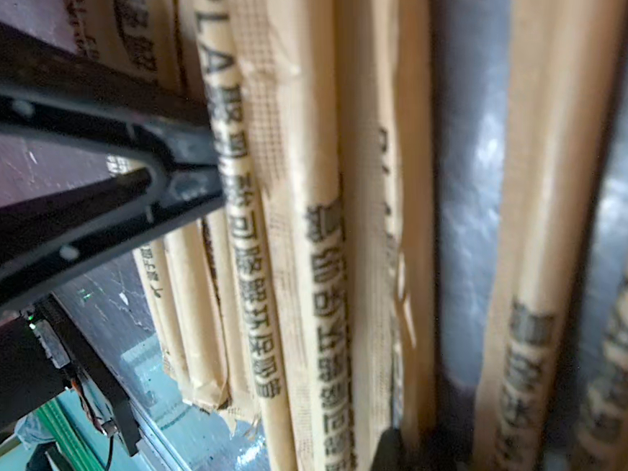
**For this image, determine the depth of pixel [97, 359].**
About 37.9cm

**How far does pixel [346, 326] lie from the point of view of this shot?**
About 9.5cm

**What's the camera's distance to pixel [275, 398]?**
About 11.9cm

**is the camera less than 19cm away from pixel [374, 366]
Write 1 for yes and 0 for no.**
1

